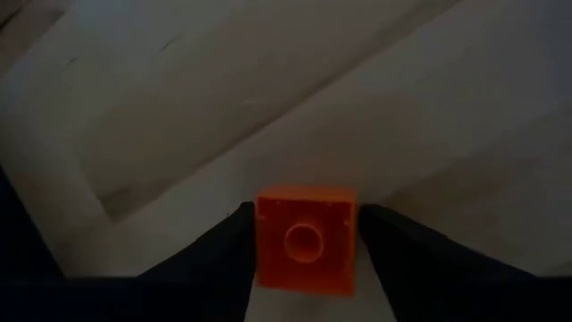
The small orange brick at x=304, y=238 lies roughly 1.0 inches from the fingertips.
